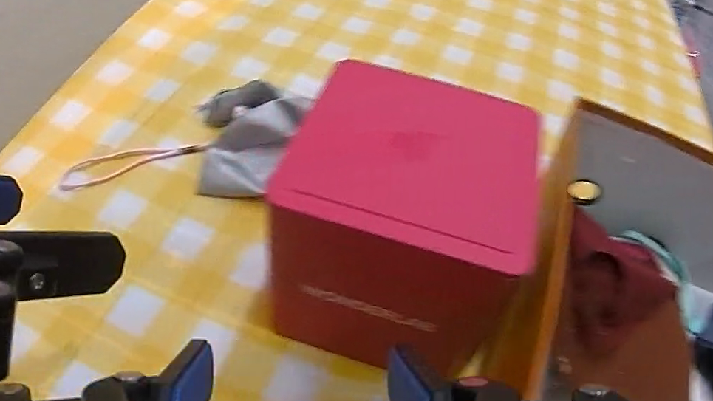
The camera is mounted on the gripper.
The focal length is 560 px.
If the maroon cloth near 616,280 were picked up and set down at the red cube box near 403,190, it would have traveled across the image to the left.
In this shot, the vertical image direction of the red cube box near 403,190 with respect to the maroon cloth near 616,280 is up.
